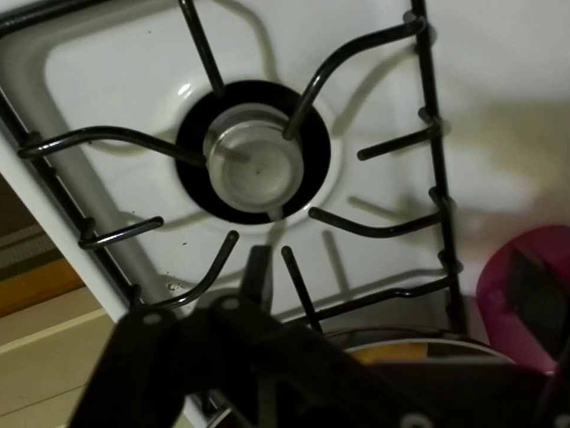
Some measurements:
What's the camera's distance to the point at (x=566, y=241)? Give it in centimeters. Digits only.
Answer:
30.8
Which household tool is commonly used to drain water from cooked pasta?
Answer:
A colander
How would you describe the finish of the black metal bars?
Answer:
The black bars have a smooth, glossy finish that reflects light.
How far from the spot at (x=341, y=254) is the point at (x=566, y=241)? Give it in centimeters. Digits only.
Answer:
16.4
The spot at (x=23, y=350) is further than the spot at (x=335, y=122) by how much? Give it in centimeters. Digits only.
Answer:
105.2
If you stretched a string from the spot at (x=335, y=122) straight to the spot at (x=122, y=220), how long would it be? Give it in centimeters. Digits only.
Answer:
15.8
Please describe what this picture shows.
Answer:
The picture shows a white gas stove with a round burner and black metal bars, seen from above with dark gripper parts in the foreground and a pink object at the right.
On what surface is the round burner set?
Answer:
A white stovetop
